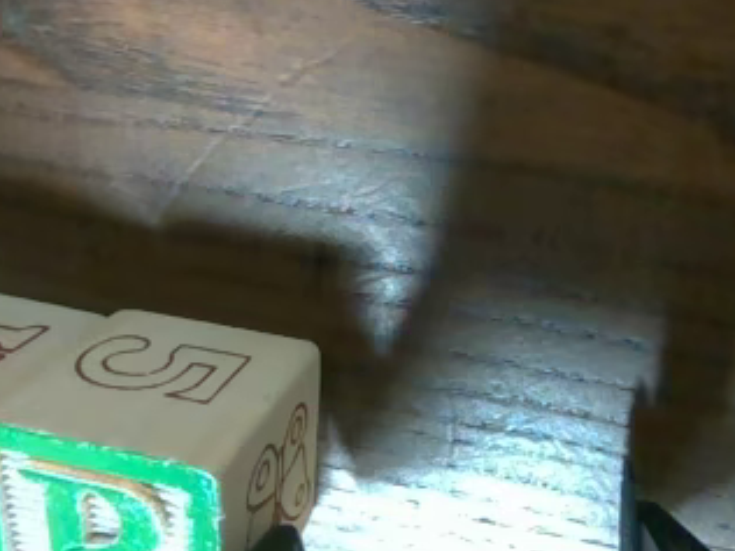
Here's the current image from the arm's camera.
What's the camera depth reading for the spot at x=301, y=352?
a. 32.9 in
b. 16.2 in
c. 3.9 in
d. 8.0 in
c
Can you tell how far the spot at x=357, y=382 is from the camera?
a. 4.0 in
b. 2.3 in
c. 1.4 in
a
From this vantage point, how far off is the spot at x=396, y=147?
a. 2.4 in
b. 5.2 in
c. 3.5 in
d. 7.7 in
c
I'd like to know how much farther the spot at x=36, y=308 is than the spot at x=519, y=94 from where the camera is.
1.0 in.
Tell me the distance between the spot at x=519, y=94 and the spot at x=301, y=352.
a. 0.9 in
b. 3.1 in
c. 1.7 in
c
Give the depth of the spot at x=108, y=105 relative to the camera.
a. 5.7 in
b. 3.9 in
b
